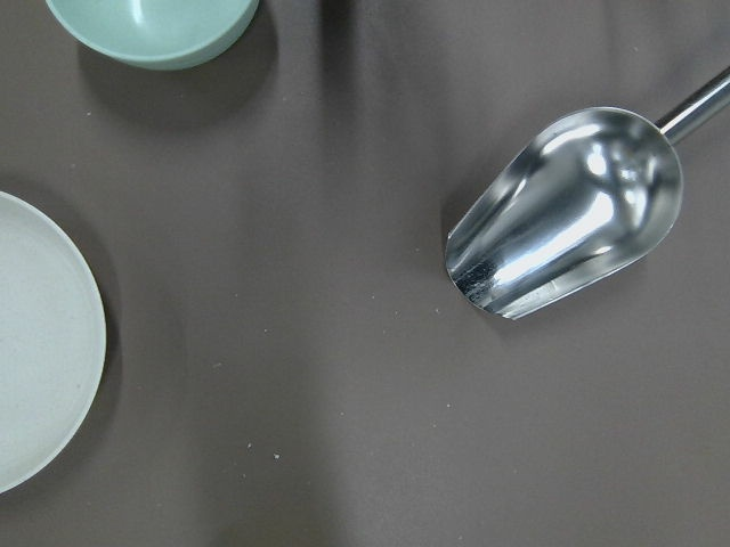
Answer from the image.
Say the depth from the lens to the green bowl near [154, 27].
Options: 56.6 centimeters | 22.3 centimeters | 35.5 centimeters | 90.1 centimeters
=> 35.5 centimeters
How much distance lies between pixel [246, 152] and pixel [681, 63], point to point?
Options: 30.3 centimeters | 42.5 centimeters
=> 30.3 centimeters
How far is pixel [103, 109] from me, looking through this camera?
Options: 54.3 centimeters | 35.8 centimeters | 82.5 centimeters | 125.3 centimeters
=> 35.8 centimeters
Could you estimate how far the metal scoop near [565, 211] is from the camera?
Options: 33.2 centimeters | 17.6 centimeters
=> 33.2 centimeters
